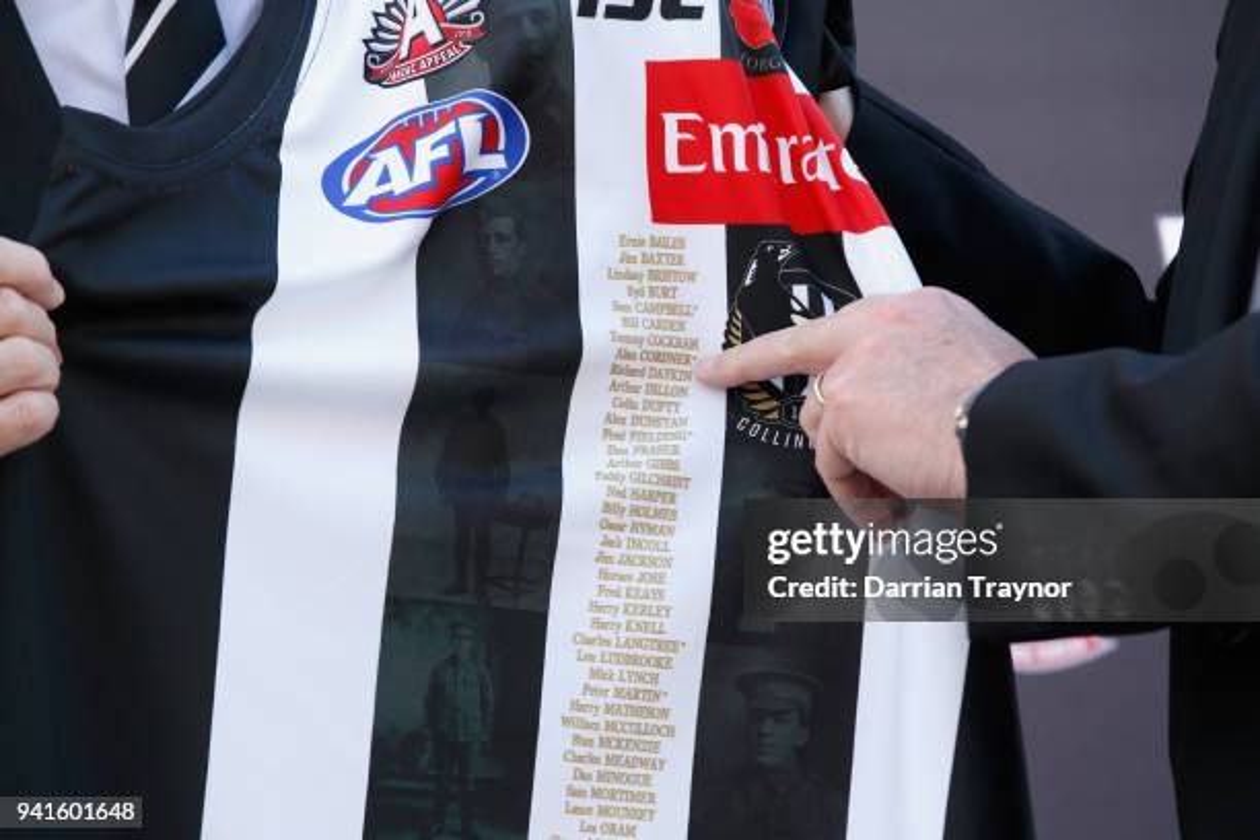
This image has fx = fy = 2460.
**How long would the collingwood magpie logo at (773, 311) be if I held it up to a ruler (meters)?**
0.097 metres

**what depth is the emirates sponsor logo at (748, 153) at
In meters, please.**
1.189 metres

**So how far is the emirates sponsor logo at (748, 153) from the collingwood magpie logo at (773, 311) (meters)?**
0.078 metres

**Before I do anything, I need to know how wide the collingwood magpie logo at (773, 311) is. In meters, please.**
0.063 metres

